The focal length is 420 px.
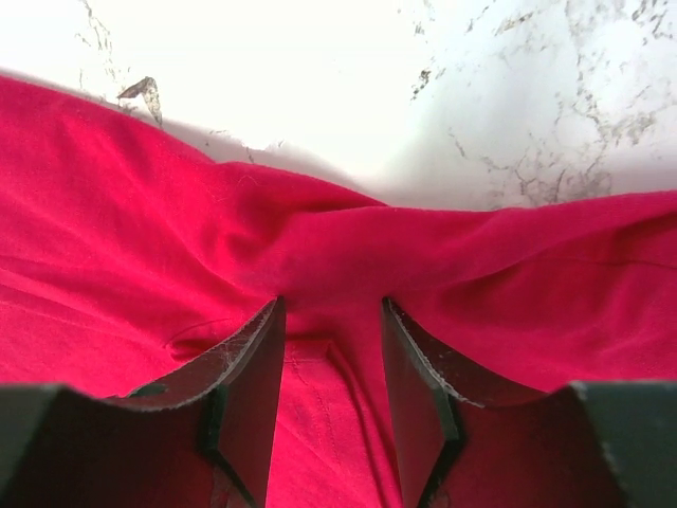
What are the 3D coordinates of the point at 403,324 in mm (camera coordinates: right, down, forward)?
(19, 20, 118)

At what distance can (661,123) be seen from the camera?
4.63 inches

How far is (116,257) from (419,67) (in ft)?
0.428

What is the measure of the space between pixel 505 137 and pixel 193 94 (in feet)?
0.343

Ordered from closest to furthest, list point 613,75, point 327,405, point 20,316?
point 613,75 → point 327,405 → point 20,316

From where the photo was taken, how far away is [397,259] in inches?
5.35

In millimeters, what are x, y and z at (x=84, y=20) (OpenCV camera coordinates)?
(-87, -81, 141)

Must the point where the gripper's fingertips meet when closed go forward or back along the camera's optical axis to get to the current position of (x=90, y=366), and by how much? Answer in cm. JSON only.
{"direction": "forward", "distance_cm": 4.5}

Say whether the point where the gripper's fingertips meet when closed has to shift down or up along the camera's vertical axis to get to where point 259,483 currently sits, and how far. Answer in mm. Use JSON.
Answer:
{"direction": "down", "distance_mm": 35}

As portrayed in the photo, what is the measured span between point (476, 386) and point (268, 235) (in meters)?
0.087

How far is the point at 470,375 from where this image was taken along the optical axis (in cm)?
8.2

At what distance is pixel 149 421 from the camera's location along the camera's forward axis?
44 mm

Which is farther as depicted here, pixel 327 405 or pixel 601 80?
pixel 327 405

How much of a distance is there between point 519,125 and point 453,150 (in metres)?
0.021

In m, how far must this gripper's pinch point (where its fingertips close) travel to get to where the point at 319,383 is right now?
0.033

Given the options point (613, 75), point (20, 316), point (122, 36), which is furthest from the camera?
point (20, 316)

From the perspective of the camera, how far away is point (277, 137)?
5.57 inches

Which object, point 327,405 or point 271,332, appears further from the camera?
point 327,405

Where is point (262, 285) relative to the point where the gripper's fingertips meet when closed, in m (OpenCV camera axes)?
(-0.024, -0.010, -0.001)

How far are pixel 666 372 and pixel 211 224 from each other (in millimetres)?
161

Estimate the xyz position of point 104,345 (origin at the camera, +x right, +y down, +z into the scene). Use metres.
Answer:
(-0.106, 0.041, 0.186)

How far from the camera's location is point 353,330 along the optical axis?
6.17 inches

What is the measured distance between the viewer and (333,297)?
14.8 cm

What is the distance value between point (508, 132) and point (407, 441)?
9.4cm

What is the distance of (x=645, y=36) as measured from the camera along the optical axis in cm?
11.1

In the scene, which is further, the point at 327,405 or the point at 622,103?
the point at 327,405

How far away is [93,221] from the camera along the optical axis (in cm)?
15.7
